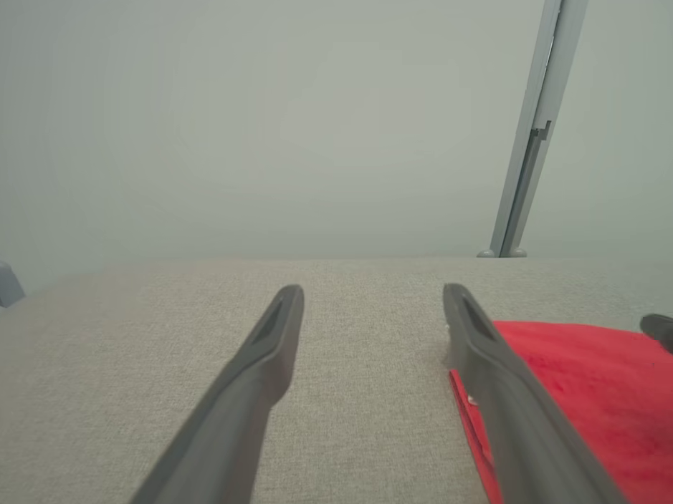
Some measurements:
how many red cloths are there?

there's just one red cloth.

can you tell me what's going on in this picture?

a gripper is reaching over a flat, greyish-beige fabric-like surface with a piece of bright red folded cloth on the right. behind it there's a plain pale wall or panel and a grey metal post. nothing is being held between the fingers as far as i can see.

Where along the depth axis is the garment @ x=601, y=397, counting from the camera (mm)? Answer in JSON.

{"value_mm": 175}

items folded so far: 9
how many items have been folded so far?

9 items have been folded so far.

